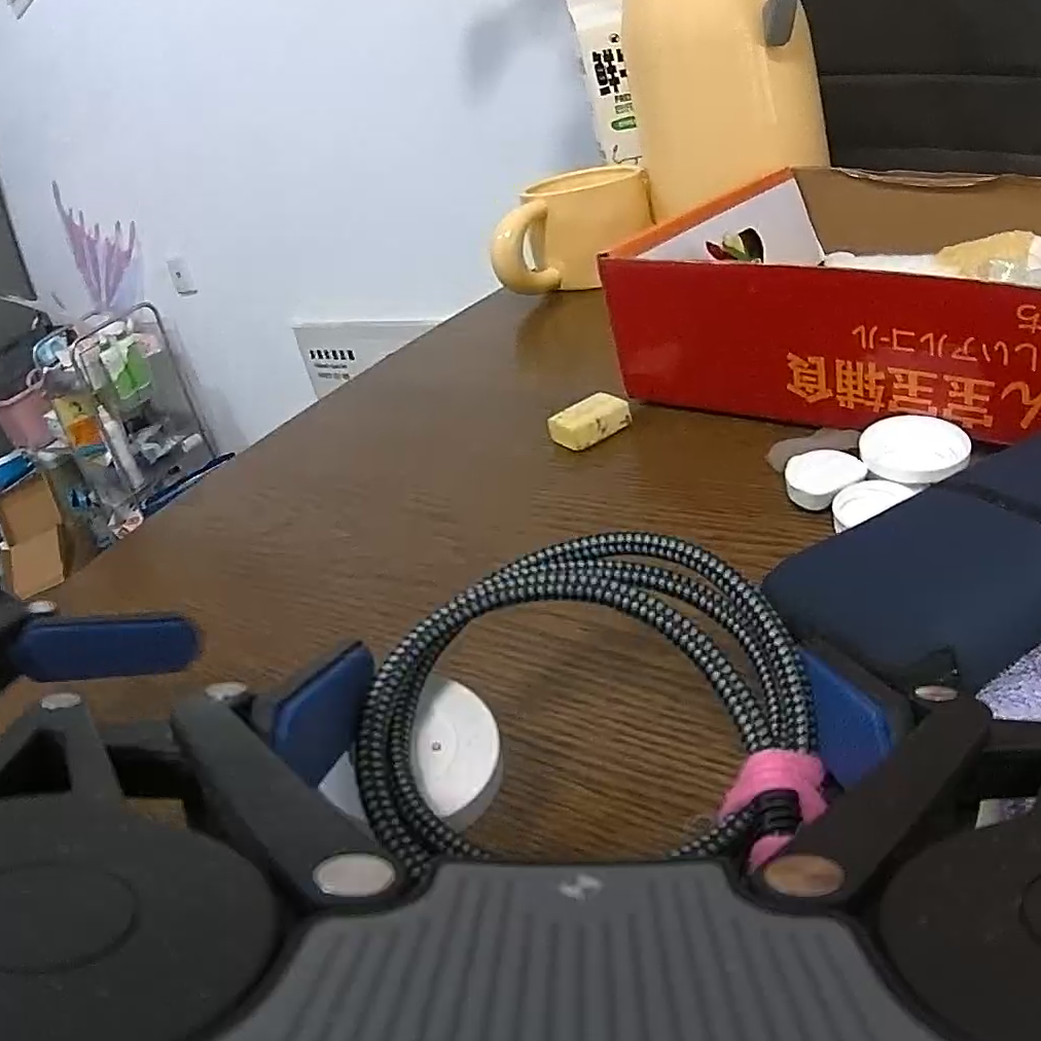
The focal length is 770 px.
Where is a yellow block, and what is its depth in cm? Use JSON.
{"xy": [587, 419], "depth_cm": 33.6}
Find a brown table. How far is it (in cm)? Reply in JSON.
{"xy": [377, 511], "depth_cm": 32.9}
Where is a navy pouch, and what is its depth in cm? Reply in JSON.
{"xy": [973, 563], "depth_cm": 16.2}
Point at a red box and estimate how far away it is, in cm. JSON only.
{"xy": [942, 367], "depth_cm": 25.6}
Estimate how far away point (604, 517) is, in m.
0.289
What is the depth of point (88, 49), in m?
1.247
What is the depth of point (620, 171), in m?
0.572
